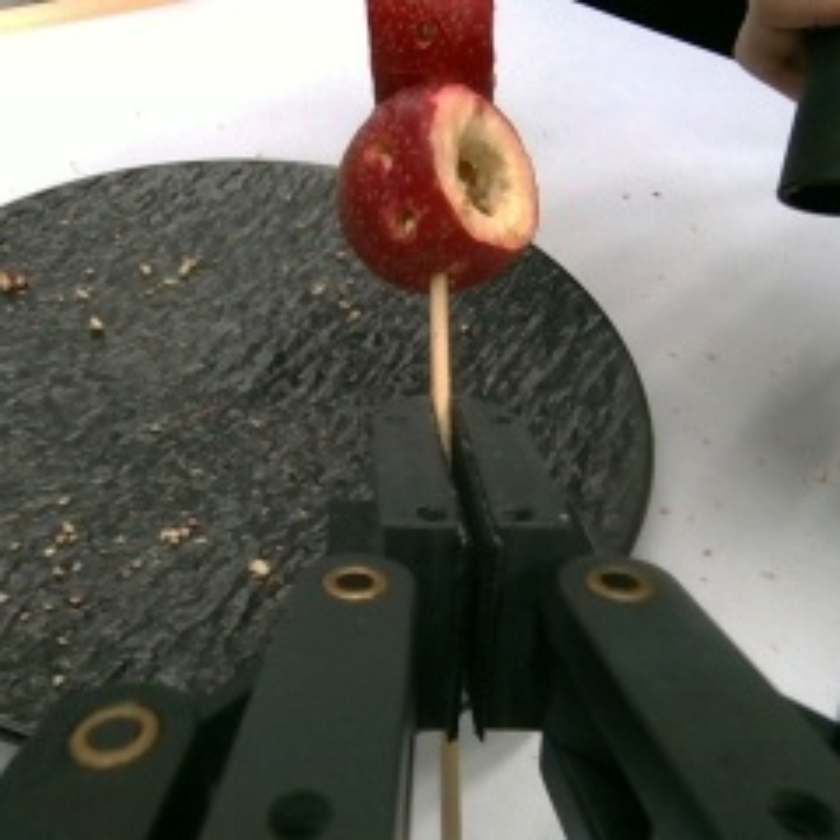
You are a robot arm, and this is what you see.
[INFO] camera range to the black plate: 18.0 centimetres
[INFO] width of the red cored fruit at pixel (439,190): 2.6 centimetres
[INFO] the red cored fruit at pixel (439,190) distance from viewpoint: 9.5 centimetres
